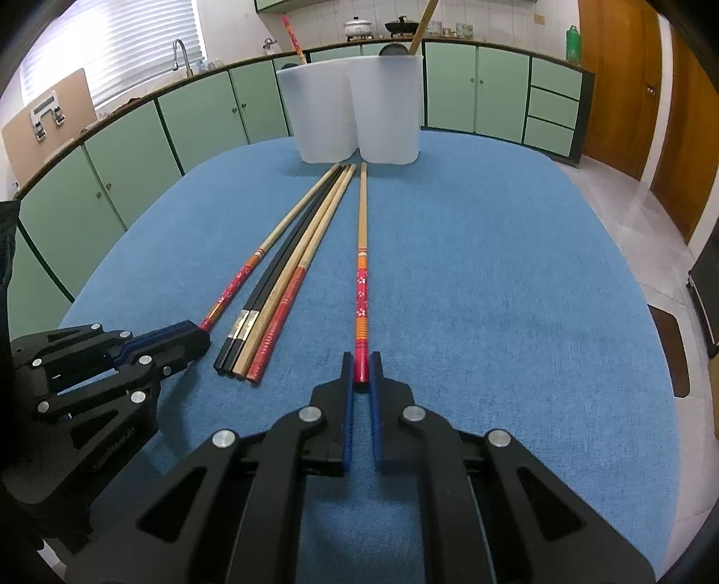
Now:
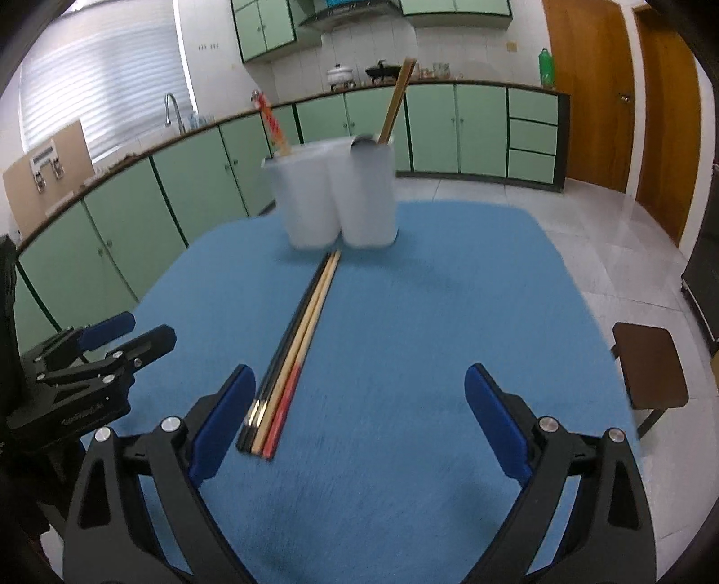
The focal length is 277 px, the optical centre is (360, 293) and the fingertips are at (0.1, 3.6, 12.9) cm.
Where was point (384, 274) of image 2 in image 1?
[404, 186]
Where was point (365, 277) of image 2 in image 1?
[383, 187]
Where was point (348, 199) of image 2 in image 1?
[369, 111]
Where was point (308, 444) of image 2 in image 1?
[307, 364]
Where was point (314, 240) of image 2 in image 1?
[327, 153]
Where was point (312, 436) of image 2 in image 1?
[312, 353]
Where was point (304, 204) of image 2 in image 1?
[320, 113]
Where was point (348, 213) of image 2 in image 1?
[367, 126]
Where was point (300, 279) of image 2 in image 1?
[311, 188]
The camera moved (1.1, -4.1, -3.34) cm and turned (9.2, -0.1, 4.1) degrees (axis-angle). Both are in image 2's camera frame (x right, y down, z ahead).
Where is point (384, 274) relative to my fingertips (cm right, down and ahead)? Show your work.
Match in image 1: (404, 186)
Lens distortion: too large to triangulate
Estimated depth ≈ 28.1 cm
Right of the camera = (x - centre x) * depth / focal length = (384 - 360) * 28.1 / 277 = 2.4 cm
Down from the camera = (y - centre y) * depth / focal length = (274 - 293) * 28.1 / 277 = -1.9 cm
Offset = (right, down, depth) - fingertips = (2.4, -1.9, 28.1) - (0.1, 3.6, 12.9) = (2.3, -5.5, 15.2) cm
Between the fingers? no
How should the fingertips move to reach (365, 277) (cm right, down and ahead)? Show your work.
Match in image 1: (383, 187)
Lens distortion: too large to triangulate
Estimated depth ≈ 28.1 cm
Right of the camera = (x - centre x) * depth / focal length = (365 - 360) * 28.1 / 277 = 0.5 cm
Down from the camera = (y - centre y) * depth / focal length = (277 - 293) * 28.1 / 277 = -1.6 cm
Offset = (right, down, depth) - fingertips = (0.5, -1.6, 28.1) - (0.1, 3.6, 12.9) = (0.4, -5.2, 15.2) cm
Between the fingers? no
